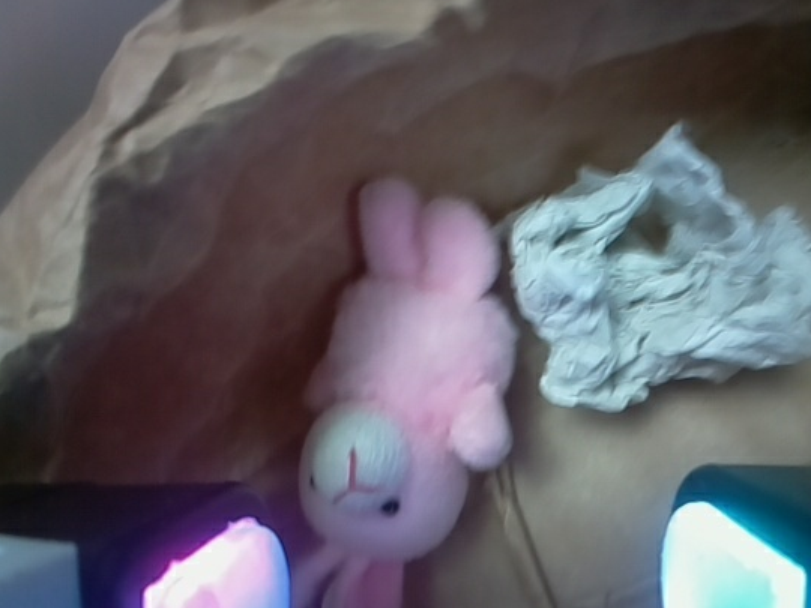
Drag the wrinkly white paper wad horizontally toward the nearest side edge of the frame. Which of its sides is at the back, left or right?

Left.

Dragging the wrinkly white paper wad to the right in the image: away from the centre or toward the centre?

Away from the centre.

